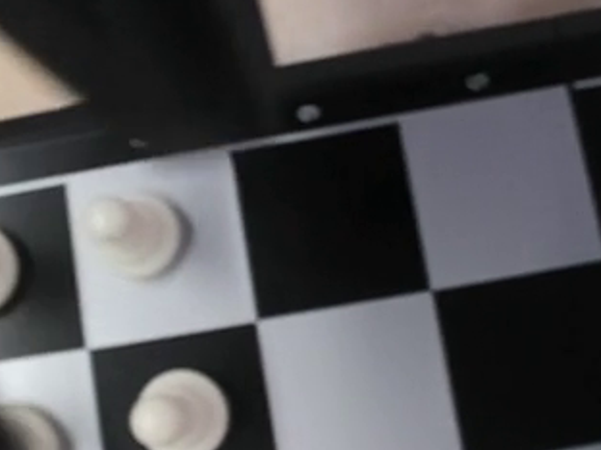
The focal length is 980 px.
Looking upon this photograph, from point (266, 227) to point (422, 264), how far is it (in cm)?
2.9

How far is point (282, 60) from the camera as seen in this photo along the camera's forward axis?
0.651 feet

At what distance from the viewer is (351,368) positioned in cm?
17.2

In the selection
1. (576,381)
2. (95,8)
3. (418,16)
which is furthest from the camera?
(418,16)

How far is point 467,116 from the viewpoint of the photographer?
17.7 centimetres

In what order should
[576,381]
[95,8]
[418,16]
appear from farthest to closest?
[418,16] > [576,381] > [95,8]

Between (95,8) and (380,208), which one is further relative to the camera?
(380,208)

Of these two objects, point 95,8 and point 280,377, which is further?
point 280,377

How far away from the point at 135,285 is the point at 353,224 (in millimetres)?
41

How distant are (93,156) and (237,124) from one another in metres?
0.10

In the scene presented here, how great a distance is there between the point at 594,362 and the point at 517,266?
0.071ft

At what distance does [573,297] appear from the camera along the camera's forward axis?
0.558 feet

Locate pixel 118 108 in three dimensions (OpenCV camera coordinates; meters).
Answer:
(-0.017, -0.011, 0.091)

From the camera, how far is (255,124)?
8.5cm

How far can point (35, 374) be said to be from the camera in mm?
177

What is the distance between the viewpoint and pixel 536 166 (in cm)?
17.4

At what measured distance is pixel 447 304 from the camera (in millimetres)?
172

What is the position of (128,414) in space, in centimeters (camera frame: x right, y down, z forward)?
(-3.1, 3.4, 17.4)

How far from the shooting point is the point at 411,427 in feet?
0.56

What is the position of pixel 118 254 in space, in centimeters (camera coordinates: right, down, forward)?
(-3.1, 0.5, 16.9)

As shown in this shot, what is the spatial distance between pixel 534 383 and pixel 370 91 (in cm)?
6.0

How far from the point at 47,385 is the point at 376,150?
74 mm
